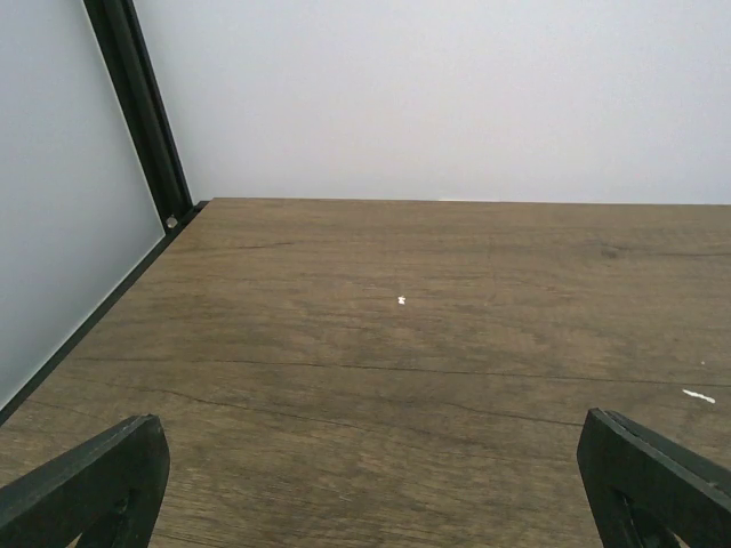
Prompt: Determine whether the point at <517, 57> is located at a distance greater than 18 centimeters from the camera.
1: No
2: Yes
Response: 2

Prompt: whats closer to the camera the point at <254, 376> or the point at <229, 305>
1: the point at <254, 376>
2: the point at <229, 305>
Response: 1

Prompt: Tell me: the point at <178, 435> or the point at <88, 106>, which is nearer the camera?
1: the point at <178, 435>
2: the point at <88, 106>
Response: 1

Prompt: Is the point at <454, 414> more in the foreground than the point at <79, 77>?
1: No
2: Yes
Response: 2

Prompt: How much is the distance from the point at <178, 435> to the point at <229, 305>?
1: 11.3 centimeters
2: 39.8 centimeters
3: 21.2 centimeters
4: 74.6 centimeters
Response: 1

Prompt: What's the as-the-crow-flies distance from the point at <254, 376> to the point at <79, 77>?
1: 99.1 centimeters
2: 17.4 centimeters
3: 31.1 centimeters
4: 55.5 centimeters
Response: 3

